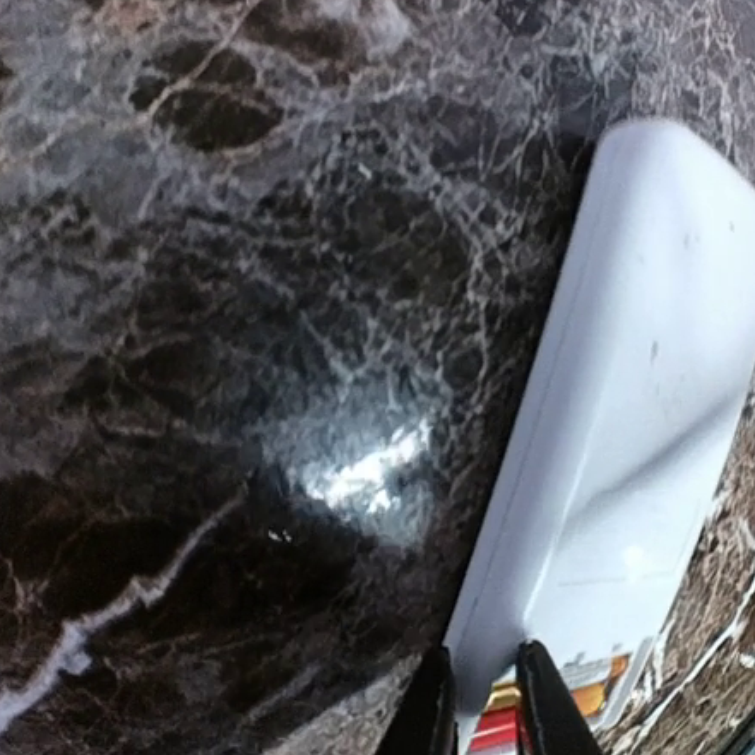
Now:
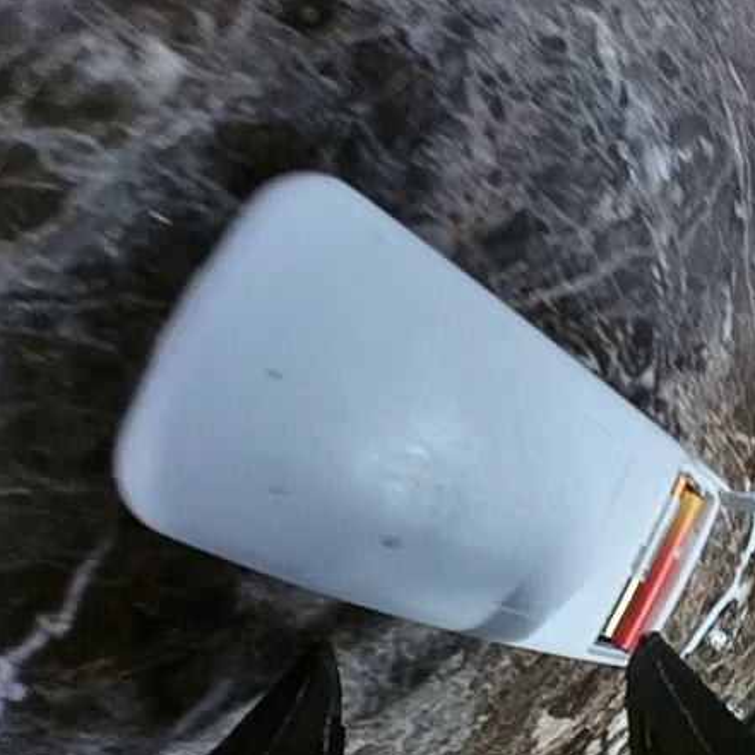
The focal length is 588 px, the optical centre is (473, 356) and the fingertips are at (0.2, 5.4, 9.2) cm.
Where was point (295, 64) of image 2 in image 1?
[502, 59]
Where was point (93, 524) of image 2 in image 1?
[222, 483]
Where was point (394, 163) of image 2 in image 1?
[566, 175]
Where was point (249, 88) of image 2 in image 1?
[461, 68]
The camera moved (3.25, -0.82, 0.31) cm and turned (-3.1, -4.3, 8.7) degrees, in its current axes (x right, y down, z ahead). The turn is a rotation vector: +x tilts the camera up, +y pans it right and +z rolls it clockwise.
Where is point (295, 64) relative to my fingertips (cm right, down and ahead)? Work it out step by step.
In image 1: (502, 59)
Lens distortion: too large to triangulate
Depth by eye ≈ 8.4 cm
Right of the camera ≈ -2.9 cm
Down from the camera ≈ -4.7 cm
From the fingertips = (right, down, depth) - fingertips = (-2.9, -4.7, 8.4) - (0.2, 5.4, 9.2) = (-3.1, -10.1, -0.8) cm
Between the fingers? no
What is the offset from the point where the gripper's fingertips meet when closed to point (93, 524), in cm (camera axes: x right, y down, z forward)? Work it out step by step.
In image 1: (222, 483)
Lens distortion: too large to triangulate
Depth by eye ≈ 7.5 cm
Right of the camera ≈ -5.9 cm
Down from the camera ≈ 2.6 cm
From the fingertips = (right, down, depth) - fingertips = (-5.9, 2.6, 7.5) - (0.2, 5.4, 9.2) = (-6.1, -2.8, -1.7) cm
Between the fingers? no
